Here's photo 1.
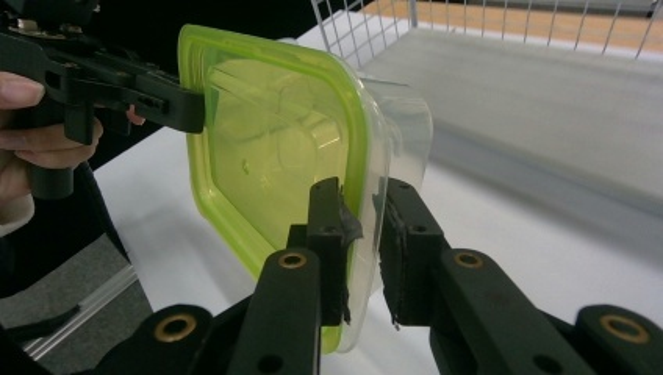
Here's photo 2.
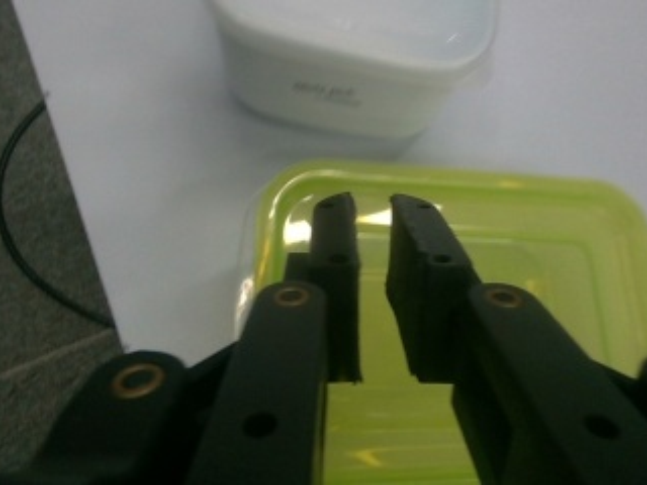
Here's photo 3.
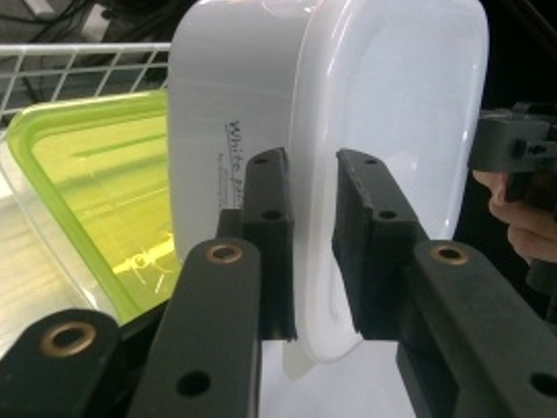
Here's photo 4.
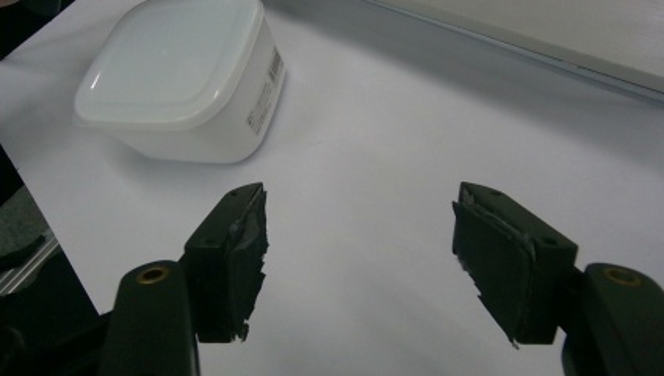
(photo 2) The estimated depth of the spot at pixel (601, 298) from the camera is 20.5cm.
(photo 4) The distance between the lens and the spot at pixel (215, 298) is 7.1cm.
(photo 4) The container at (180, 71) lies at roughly 21.0cm from the camera.
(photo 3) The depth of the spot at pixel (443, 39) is 17.0cm.
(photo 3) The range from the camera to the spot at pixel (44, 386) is 5.1cm.
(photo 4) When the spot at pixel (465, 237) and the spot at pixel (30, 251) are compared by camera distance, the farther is the spot at pixel (30, 251).
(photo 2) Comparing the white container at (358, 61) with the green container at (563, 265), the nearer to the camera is the white container.
